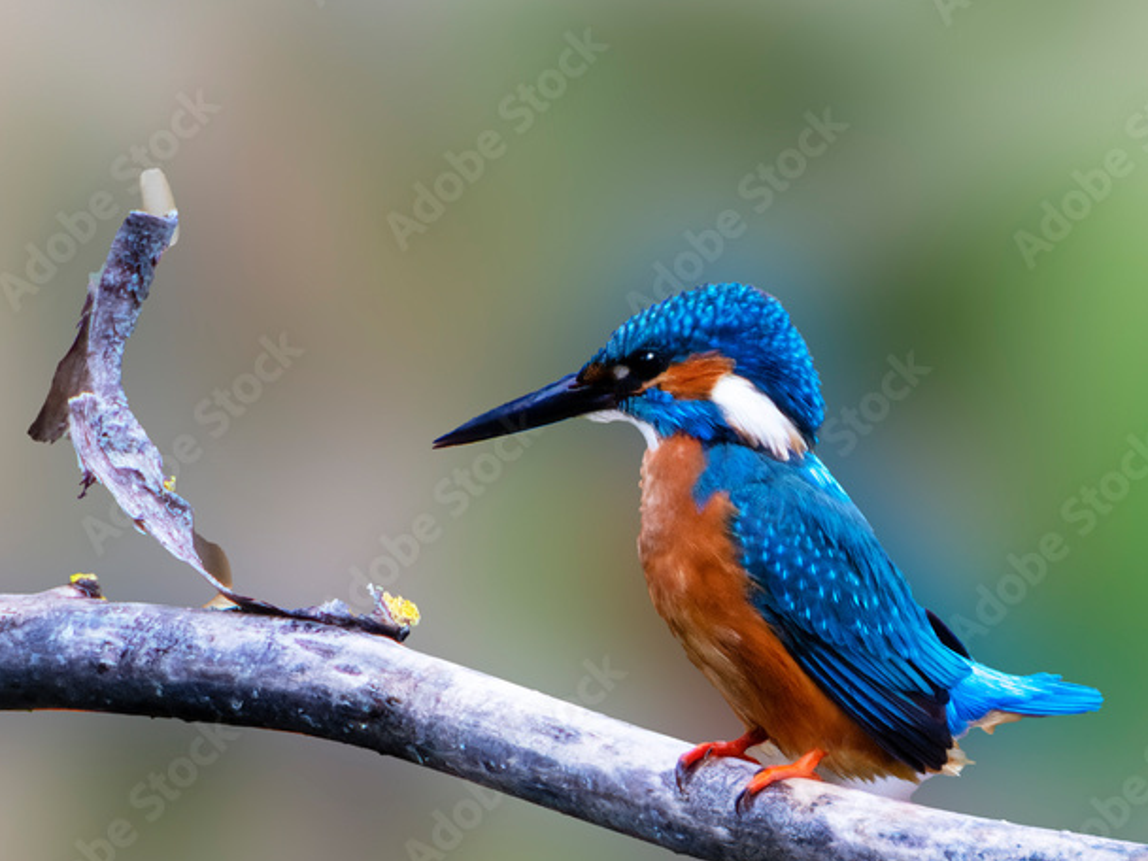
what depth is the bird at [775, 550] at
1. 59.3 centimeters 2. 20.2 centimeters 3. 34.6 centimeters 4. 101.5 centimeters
3
